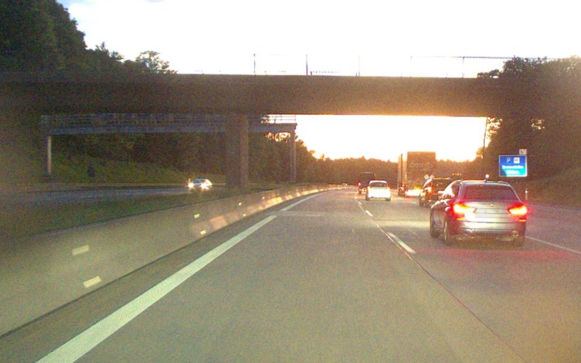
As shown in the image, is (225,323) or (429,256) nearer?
(225,323)

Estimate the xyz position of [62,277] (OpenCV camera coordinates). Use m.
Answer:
(-2.72, 1.09, 10.53)

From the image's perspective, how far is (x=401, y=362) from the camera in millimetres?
7030

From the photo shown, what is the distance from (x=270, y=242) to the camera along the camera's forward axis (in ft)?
64.7

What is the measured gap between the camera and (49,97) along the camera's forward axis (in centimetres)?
4593

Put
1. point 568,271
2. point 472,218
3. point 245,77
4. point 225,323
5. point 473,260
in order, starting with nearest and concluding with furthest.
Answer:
point 225,323 → point 568,271 → point 473,260 → point 472,218 → point 245,77

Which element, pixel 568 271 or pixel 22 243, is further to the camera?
pixel 568 271

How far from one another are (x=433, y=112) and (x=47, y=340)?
41985 millimetres

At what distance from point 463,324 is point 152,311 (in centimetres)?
339

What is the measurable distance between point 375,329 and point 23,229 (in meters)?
4.35

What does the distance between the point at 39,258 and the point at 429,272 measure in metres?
6.30

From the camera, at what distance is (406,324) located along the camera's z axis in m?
8.93

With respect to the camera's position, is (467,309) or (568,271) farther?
(568,271)

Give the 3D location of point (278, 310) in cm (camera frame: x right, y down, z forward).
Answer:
(-12, 138, 975)

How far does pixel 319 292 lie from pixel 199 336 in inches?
130

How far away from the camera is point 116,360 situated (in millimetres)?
7130

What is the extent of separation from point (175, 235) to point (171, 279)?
5705 millimetres

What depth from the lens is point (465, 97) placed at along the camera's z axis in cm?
4477

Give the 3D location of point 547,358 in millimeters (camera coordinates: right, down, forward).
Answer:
(2128, 1401, 7087)

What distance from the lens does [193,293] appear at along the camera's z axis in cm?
1103

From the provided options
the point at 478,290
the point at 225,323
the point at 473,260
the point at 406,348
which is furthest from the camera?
the point at 473,260

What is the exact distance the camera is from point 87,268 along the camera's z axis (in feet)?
38.0

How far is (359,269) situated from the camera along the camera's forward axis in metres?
13.9
